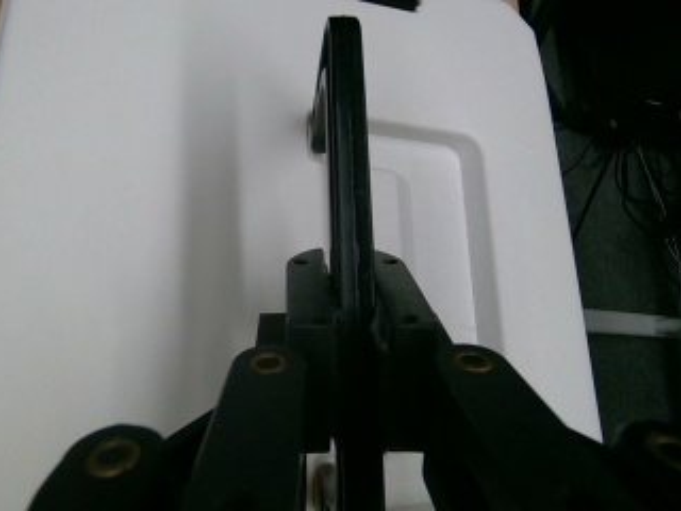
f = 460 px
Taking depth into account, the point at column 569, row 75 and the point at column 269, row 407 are 5.6 ft apart.
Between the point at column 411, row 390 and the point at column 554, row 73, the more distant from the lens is the point at column 554, row 73.
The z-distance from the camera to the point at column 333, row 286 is 0.3 ft.
